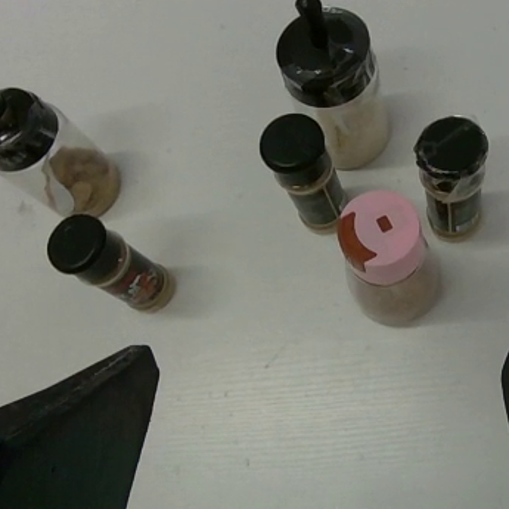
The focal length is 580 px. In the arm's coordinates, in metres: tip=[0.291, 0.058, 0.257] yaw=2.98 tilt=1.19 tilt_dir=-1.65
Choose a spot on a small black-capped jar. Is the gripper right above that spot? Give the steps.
Small black-capped jar: at (109, 260)
Where the gripper would land: (406, 430)
Offset right in the image ~ -0.178 m
Offset up in the image ~ 0.101 m
Image right, in the arm's axes = (cos(yaw), sin(yaw)) = (cos(2.98), sin(2.98)) = (-0.987, 0.161)
Image up, in the arm's axes = (-sin(yaw), cos(yaw)) = (-0.161, -0.987)
Move = offset right * image right + offset up * image up = -0.178 * (-0.987, 0.161) + 0.101 * (-0.161, -0.987) = (0.159, -0.128) m
Target = tip + move = (0.291, 0.058) + (0.159, -0.128) = (0.450, -0.070) m
Distance to move = sqrt(0.159**2 + (-0.128)**2) = 0.204 m
Lined up (within 0.02 m)? 0.204 >= 0.02, so no
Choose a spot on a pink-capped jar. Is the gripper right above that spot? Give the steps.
Pink-capped jar: at (385, 260)
Where the gripper would land: (406, 430)
Offset right in the image ~ 0.000 m
Offset up in the image ~ 0.081 m
Image right, in the arm's axes = (cos(yaw), sin(yaw)) = (cos(2.98), sin(2.98)) = (-0.987, 0.161)
Image up, in the arm's axes = (-sin(yaw), cos(yaw)) = (-0.161, -0.987)
Move = offset right * image right + offset up * image up = 0.000 * (-0.987, 0.161) + 0.081 * (-0.161, -0.987) = (-0.013, -0.080) m
Target = tip + move = (0.291, 0.058) + (-0.013, -0.080) = (0.278, -0.022) m
Distance to move = sqrt((-0.013)**2 + (-0.080)**2) = 0.081 m
Lined up (within 0.02 m)? 0.081 >= 0.02, so no
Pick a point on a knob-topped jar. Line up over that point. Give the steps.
Knob-topped jar: at (331, 73)
Where the gripper would land: (406, 430)
Offset right in the image ~ -0.028 m
Offset up in the image ~ 0.205 m
Image right, in the arm's axes = (cos(yaw), sin(yaw)) = (cos(2.98), sin(2.98)) = (-0.987, 0.161)
Image up, in the arm's axes = (-sin(yaw), cos(yaw)) = (-0.161, -0.987)
Move = offset right * image right + offset up * image up = -0.028 * (-0.987, 0.161) + 0.205 * (-0.161, -0.987) = (-0.005, -0.207) m
Target = tip + move = (0.291, 0.058) + (-0.005, -0.207) = (0.286, -0.149) m
Distance to move = sqrt((-0.005)**2 + (-0.207)**2) = 0.207 m
Lined up to begin with (within 0.02 m)? 0.207 >= 0.02, so no
